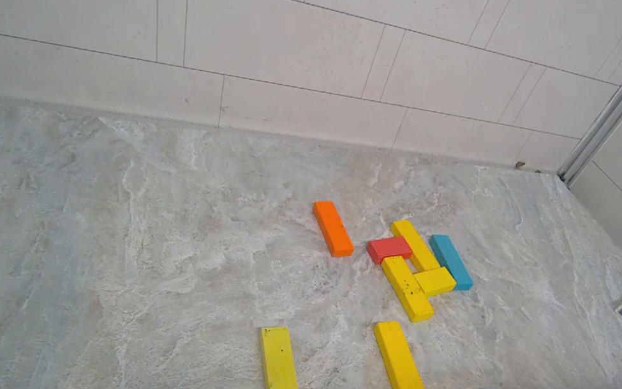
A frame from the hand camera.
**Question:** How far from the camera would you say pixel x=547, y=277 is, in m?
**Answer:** ~0.628 m

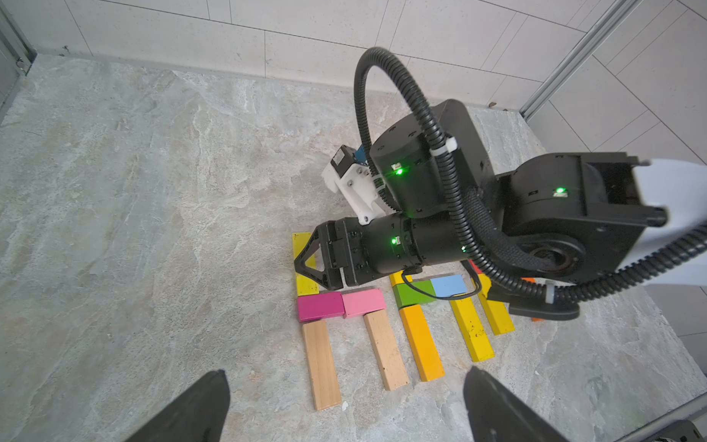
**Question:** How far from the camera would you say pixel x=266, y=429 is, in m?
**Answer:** ~0.253 m

